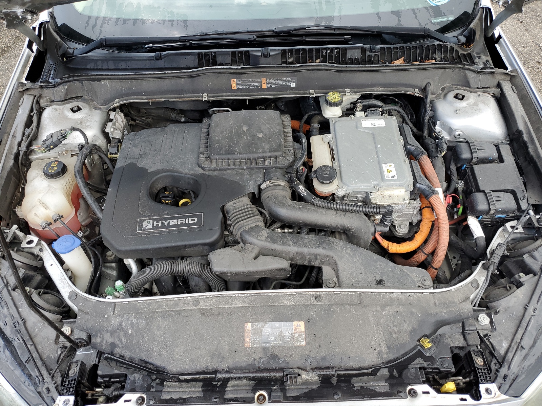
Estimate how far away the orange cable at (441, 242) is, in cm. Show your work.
Endpoints: (435, 194), (433, 278)
Real span ≈ 22.1 cm
Span in the image = √((435 - 433)² + (278 - 194)²) = 84 px
Focal length ≈ 410 px
Depth = focal length · real span / span in the image = 410 · 22.1 / 84 = 107.9 cm
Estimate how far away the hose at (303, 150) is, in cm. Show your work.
Endpoints: (298, 133), (295, 172)
Real span ≈ 10.8 cm
Span in the image = √((298 - 295)² + (172 - 133)²) = 39 px
Depth = focal length · real span / span in the image = 410 · 10.8 / 39 = 113.5 cm
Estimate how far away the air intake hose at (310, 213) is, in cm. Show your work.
Endpoints: (261, 192), (371, 239)
Real span ≈ 32.3 cm
Span in the image = √((371 - 261)² + (239 - 192)²) = 120 px
Depth = focal length · real span / span in the image = 410 · 32.3 / 120 = 110.4 cm
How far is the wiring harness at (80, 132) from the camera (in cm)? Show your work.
Endpoints: (70, 126), (88, 143)
Real span ≈ 6.9 cm
Span in the image = √((88 - 70)² + (143 - 126)²) = 25 px
Depth = focal length · real span / span in the image = 410 · 6.9 / 25 = 113.2 cm
